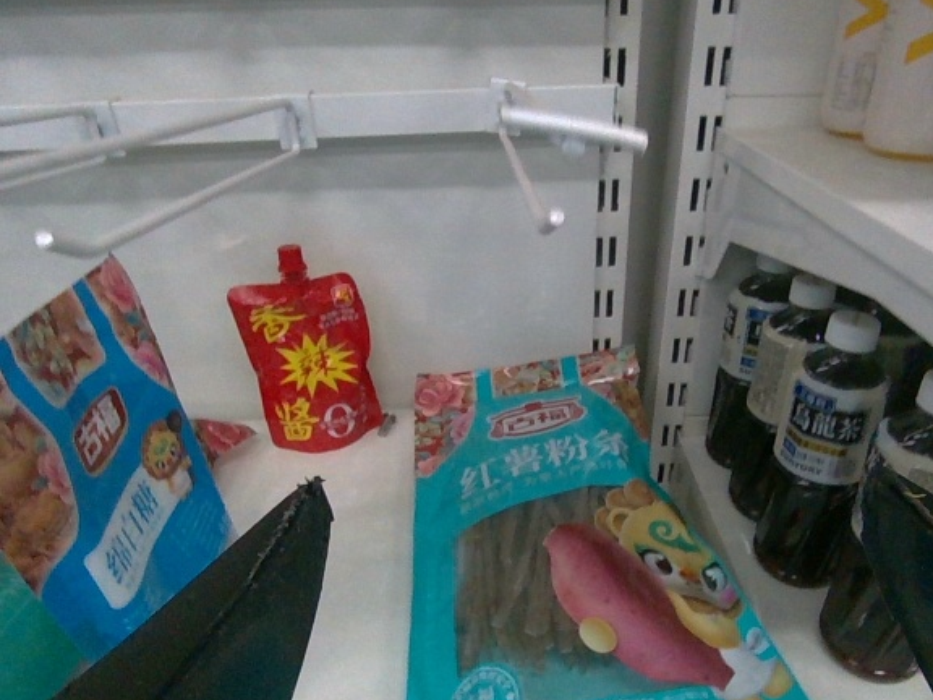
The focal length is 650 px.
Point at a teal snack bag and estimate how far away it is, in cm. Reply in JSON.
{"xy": [592, 593], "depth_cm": 36.0}
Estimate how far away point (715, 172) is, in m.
0.525
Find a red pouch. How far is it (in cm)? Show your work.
Position in the image: (308, 367)
Opposite edges: (253, 365), (369, 328)
Size in pixels = √((369 − 253)² + (365 − 328)²) = 122 px
Real size ≈ 9.5 cm
Depth = focal length × real size ÷ size in pixels = 650 × 9.5 ÷ 122 = 50.6 cm
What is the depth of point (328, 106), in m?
0.444
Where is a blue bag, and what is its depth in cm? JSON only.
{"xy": [99, 460], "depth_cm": 29.8}
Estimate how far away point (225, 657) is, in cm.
7.0
